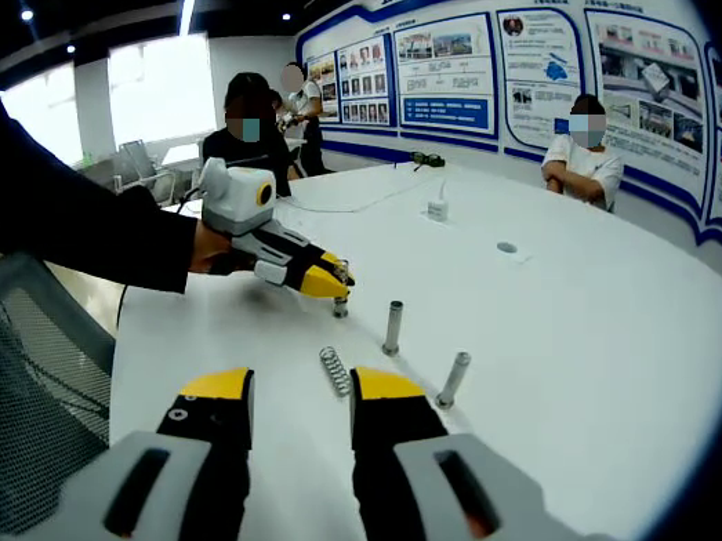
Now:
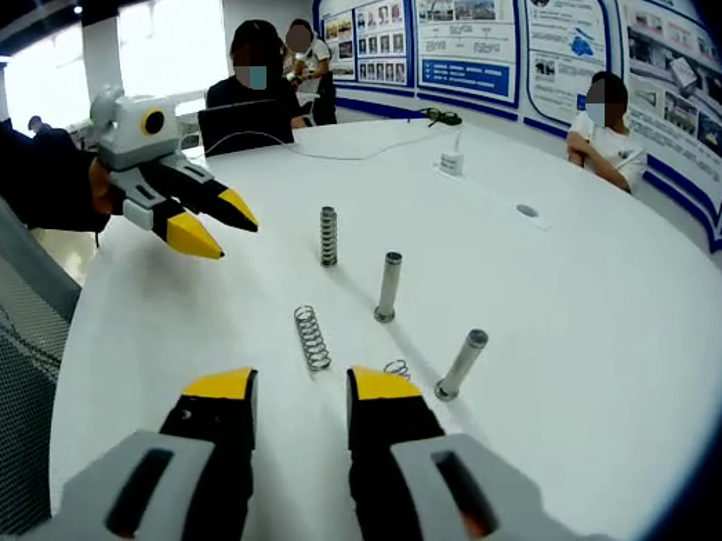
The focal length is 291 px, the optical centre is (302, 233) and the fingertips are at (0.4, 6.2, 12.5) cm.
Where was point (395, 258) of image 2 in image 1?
[397, 306]
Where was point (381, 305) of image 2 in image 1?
[387, 342]
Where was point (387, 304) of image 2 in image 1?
[392, 341]
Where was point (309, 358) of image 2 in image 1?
[337, 386]
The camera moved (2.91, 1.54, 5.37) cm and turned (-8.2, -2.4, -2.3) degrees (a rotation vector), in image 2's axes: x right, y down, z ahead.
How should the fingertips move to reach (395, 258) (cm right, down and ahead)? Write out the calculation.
In image 1: (397, 306)
Lens distortion: too large to triangulate
Depth by eye ≈ 18.7 cm
Right of the camera ≈ 6.2 cm
Down from the camera ≈ 1.7 cm
Offset = (right, down, depth) - fingertips = (6.2, 1.7, 18.7) - (0.4, 6.2, 12.5) = (5.8, -4.5, 6.2) cm
Would closing now pinch that exact spot? no
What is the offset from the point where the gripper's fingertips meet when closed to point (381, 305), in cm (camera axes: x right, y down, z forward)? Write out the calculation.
In image 1: (387, 342)
Lens distortion: too large to triangulate
Depth by eye ≈ 20.6 cm
Right of the camera ≈ 5.9 cm
Down from the camera ≈ 5.3 cm
Offset = (right, down, depth) - fingertips = (5.9, 5.3, 20.6) - (0.4, 6.2, 12.5) = (5.5, -0.9, 8.1) cm
Would closing now pinch that exact spot? no
